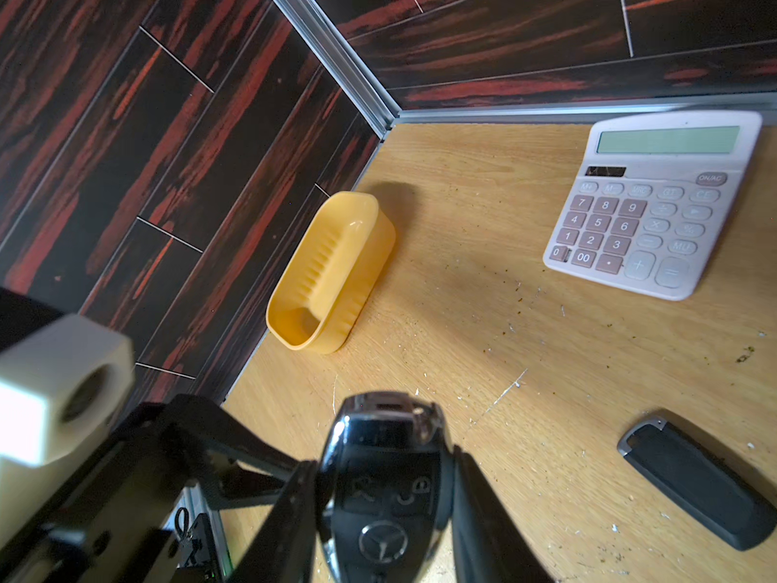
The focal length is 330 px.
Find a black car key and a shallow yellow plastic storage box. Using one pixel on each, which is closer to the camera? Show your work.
Black car key: pixel (683, 470), depth ~ 21.5 cm
Shallow yellow plastic storage box: pixel (343, 251), depth ~ 58.0 cm
Compare the depths: 21.5 < 58.0
Answer: black car key
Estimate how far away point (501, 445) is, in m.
0.304
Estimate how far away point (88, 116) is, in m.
0.458
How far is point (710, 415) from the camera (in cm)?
22.8
